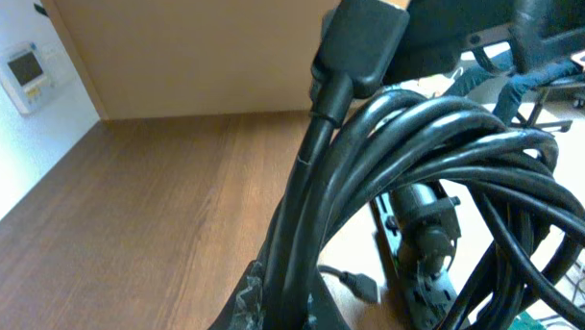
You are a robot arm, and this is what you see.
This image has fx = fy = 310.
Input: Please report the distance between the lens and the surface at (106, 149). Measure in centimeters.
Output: 80.9
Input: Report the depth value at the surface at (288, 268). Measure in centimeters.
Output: 7.4
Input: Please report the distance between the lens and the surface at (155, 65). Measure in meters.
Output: 0.859
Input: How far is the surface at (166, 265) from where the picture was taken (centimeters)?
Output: 51.2
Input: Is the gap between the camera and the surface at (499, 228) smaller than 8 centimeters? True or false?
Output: false
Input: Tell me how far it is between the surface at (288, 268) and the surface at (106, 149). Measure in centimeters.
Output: 88.5
